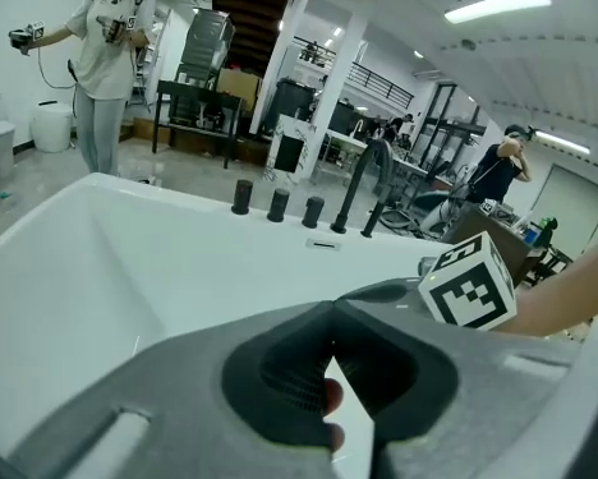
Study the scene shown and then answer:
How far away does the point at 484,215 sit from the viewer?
2.768ft

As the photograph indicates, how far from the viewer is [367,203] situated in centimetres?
276.6

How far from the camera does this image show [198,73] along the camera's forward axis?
2.01m

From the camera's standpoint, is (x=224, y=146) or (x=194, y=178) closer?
(x=194, y=178)

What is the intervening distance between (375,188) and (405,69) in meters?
6.67

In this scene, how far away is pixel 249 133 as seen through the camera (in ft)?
8.72

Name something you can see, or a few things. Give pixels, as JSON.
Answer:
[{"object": "person", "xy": [109, 30]}]

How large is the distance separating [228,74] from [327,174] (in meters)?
2.28

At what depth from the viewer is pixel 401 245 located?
0.64 meters

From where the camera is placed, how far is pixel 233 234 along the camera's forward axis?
1.713 feet

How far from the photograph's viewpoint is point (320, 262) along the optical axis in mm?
604

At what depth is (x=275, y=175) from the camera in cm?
231.3

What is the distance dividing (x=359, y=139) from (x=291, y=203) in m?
1.89

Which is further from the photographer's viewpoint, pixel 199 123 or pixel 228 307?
pixel 199 123

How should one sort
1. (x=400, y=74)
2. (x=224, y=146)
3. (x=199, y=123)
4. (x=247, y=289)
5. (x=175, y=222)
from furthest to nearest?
(x=400, y=74)
(x=224, y=146)
(x=199, y=123)
(x=247, y=289)
(x=175, y=222)

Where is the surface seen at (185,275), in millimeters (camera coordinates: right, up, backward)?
(-340, -113, -561)

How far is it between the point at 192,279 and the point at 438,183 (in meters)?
4.30

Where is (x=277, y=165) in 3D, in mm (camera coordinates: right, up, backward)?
(-274, 889, -2241)
